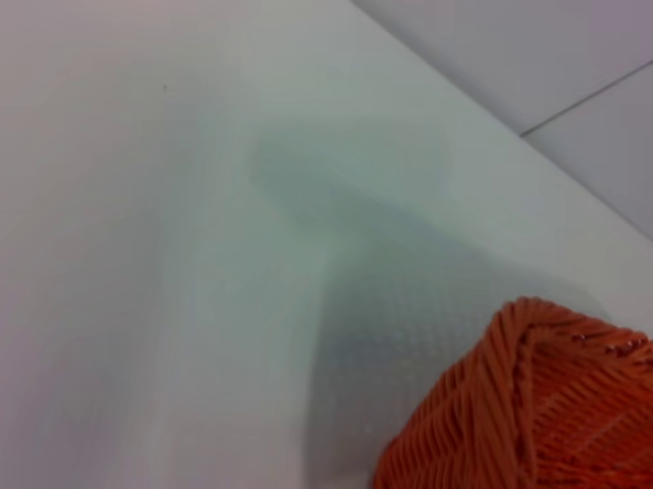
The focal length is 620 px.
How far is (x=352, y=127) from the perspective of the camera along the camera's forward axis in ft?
1.119

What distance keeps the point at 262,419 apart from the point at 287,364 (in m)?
0.026

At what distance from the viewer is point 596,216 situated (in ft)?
1.592

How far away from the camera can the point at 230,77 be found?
0.301m

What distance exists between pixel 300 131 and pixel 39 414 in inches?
7.10

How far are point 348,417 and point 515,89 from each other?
0.258m

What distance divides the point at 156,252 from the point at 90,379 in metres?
0.055

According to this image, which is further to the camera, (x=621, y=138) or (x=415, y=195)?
(x=621, y=138)

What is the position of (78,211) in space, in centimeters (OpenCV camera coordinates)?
(-8.9, -1.3, 23.0)

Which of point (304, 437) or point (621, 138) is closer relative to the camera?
point (304, 437)

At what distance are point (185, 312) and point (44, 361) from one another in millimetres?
54

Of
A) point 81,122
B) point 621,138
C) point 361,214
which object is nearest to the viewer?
point 81,122

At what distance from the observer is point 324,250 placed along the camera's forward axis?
29.8cm

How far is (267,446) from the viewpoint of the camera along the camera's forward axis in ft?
0.802

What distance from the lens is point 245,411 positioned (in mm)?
244

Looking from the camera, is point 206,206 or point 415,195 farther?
point 415,195

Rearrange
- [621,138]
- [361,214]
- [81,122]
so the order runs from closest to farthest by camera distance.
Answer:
[81,122] < [361,214] < [621,138]

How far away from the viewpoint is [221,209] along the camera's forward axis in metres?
0.270

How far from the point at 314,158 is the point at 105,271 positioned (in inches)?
5.02

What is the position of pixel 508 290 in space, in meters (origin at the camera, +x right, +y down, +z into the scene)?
(0.114, 0.027, 0.378)

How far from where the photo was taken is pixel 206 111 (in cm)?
28.4

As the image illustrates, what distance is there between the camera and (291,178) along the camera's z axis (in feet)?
0.987

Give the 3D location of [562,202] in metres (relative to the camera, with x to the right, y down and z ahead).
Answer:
(0.178, -0.033, 0.458)
